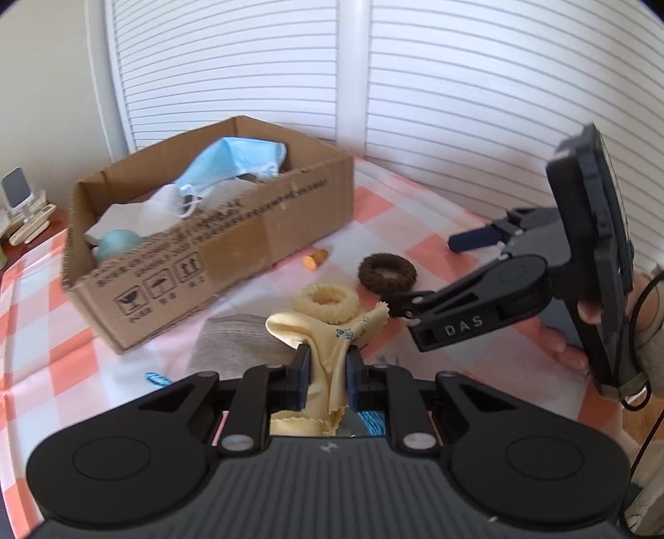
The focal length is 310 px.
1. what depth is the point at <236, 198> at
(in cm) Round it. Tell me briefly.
The point at <236, 198> is at a depth of 20 cm.
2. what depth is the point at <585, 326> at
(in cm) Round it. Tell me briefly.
The point at <585, 326> is at a depth of 14 cm.
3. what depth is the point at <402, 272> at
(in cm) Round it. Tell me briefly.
The point at <402, 272> is at a depth of 25 cm.
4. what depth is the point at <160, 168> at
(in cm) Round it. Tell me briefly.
The point at <160, 168> is at a depth of 36 cm.
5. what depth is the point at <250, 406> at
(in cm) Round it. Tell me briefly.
The point at <250, 406> is at a depth of 7 cm.
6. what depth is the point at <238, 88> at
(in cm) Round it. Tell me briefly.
The point at <238, 88> is at a depth of 52 cm.
